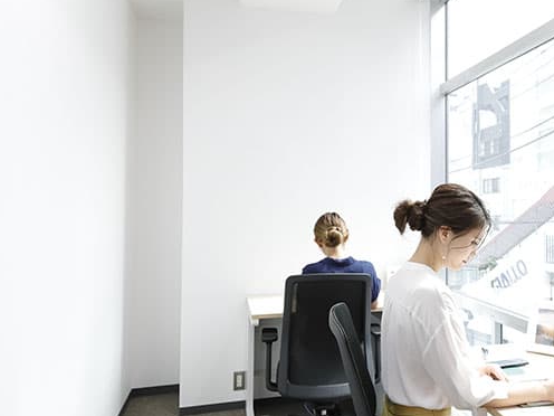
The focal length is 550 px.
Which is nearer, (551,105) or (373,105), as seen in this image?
(551,105)

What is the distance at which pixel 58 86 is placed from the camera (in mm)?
2257

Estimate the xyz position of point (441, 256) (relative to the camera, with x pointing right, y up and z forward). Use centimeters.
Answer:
(47, -14, 153)

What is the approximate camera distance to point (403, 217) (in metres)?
1.66

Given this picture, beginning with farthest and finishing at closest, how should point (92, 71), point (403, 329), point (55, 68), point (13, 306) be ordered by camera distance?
point (92, 71)
point (55, 68)
point (13, 306)
point (403, 329)

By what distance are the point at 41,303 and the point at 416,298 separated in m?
1.36

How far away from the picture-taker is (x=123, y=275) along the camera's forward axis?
3.85m

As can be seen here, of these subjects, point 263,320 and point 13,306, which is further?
point 263,320

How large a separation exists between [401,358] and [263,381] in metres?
2.58

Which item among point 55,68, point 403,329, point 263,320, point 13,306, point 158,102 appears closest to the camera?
point 403,329

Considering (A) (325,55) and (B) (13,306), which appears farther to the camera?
(A) (325,55)

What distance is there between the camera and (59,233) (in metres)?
2.30

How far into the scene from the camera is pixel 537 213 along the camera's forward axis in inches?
101

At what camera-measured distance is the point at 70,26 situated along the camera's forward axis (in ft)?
7.94

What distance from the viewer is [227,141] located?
12.3 ft

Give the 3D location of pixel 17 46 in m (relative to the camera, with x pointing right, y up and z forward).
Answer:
(-0.75, 0.49, 1.84)

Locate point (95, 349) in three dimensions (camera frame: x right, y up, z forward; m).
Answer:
(-0.87, -0.70, 2.99)

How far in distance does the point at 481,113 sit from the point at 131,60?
237 centimetres

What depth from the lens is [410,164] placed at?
386 cm

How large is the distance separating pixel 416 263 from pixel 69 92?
63.6 inches

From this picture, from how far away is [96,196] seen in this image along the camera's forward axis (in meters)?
2.95

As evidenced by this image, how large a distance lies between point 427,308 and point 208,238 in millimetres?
2489

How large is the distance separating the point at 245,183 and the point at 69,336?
1577 millimetres
